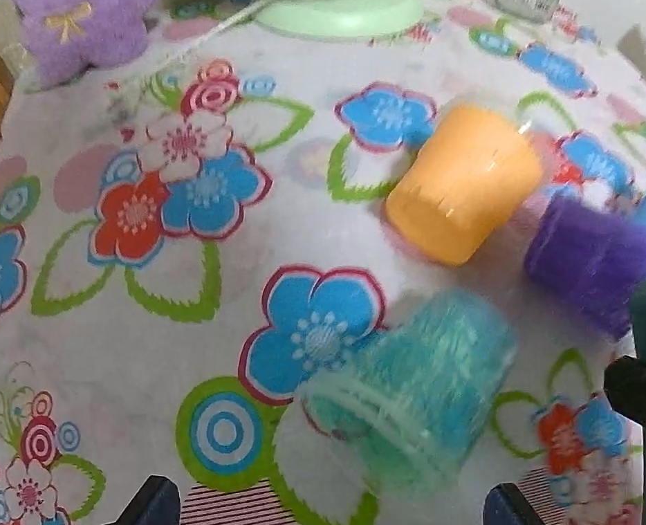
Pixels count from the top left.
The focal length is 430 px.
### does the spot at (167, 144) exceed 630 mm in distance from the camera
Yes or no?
no

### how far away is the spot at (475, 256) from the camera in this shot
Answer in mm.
243 mm

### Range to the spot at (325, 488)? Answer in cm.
17.8 cm

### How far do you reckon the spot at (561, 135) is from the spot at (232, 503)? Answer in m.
0.357 m

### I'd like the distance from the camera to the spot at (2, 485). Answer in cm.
16.9 cm

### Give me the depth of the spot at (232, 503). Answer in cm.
17.4 cm

